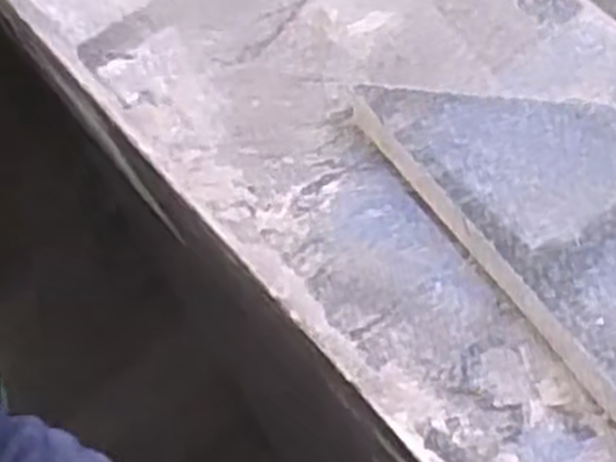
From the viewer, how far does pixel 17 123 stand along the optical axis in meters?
0.939

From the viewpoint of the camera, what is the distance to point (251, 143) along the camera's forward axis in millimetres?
429

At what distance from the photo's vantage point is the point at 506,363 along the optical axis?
36.8 centimetres

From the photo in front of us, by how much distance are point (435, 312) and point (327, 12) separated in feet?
0.519

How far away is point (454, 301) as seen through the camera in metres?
0.386

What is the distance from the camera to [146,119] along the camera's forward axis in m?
0.436

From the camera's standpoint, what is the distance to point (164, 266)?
3.541ft

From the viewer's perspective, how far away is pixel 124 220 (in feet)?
3.417

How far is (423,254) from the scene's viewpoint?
0.398 meters

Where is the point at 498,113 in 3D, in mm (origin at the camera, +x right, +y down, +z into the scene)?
(80, -49, 402)

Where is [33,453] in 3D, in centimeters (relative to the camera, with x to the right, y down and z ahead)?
(-9.0, 7.4, 34.5)

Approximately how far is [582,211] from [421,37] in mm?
122

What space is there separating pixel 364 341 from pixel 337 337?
1.1 centimetres

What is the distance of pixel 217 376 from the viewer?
1177mm

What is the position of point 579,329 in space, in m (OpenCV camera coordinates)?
(0.101, 0.036, 0.353)

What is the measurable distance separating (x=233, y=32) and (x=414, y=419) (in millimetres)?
202
